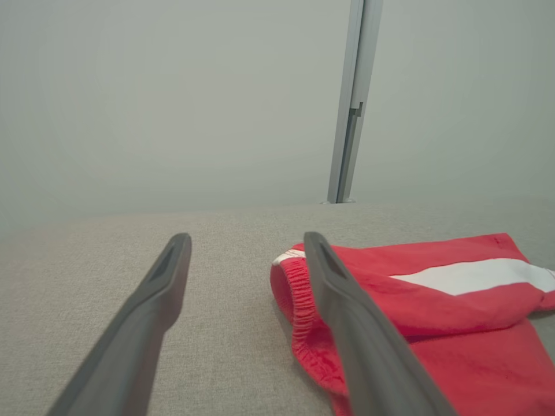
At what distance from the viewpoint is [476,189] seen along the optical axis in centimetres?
90.7

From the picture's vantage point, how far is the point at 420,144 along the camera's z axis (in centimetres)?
80.9

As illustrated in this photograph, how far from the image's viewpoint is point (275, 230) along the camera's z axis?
1.279ft

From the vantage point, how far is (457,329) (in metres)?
0.20

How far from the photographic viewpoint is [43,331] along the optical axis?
22.2cm

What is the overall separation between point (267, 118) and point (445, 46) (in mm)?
454

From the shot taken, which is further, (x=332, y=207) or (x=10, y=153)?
(x=10, y=153)

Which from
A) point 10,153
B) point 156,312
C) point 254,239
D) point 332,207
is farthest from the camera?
point 10,153

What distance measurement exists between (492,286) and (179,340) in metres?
0.26

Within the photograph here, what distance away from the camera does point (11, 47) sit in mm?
516

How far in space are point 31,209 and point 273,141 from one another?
2.072 feet

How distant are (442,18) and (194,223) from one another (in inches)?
28.67

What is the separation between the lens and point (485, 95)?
0.78m

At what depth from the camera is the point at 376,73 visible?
70.9cm

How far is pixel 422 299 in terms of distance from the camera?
20.7 centimetres

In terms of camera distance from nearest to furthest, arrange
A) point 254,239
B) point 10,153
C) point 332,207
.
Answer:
point 254,239, point 332,207, point 10,153

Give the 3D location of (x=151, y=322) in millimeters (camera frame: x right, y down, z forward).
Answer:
(-30, 28, 65)

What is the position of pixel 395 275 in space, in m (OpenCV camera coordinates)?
(0.106, 0.061, 0.264)

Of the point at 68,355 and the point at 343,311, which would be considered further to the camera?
the point at 68,355

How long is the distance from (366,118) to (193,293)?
65.3 cm

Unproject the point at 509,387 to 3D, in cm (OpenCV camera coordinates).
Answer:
(14.0, 10.9, 17.1)

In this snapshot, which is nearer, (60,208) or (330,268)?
(330,268)

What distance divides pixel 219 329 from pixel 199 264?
0.318ft
